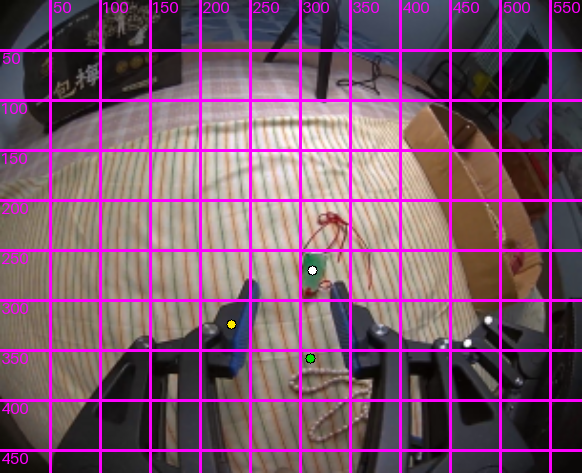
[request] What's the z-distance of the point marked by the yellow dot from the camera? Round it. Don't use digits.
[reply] Eight centimetres.
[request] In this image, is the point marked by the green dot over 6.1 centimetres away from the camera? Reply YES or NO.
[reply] YES.
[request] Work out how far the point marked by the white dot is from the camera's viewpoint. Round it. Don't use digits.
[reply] Fifteen centimetres.
